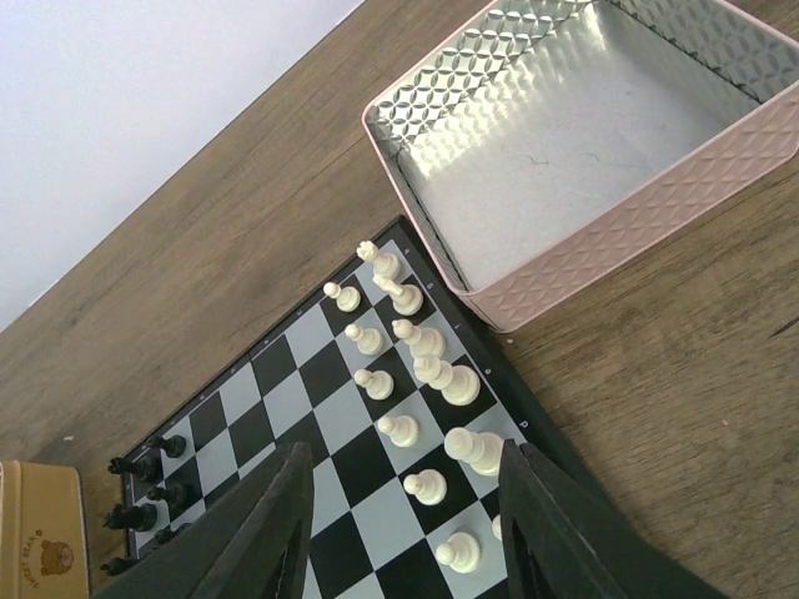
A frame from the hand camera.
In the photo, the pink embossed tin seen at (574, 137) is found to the right of the gripper.
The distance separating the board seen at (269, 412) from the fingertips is 22.8 cm.
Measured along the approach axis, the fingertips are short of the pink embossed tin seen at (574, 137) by 22.7 cm.
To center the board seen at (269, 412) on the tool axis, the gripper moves 8.4 cm to the left and 12.2 cm down.
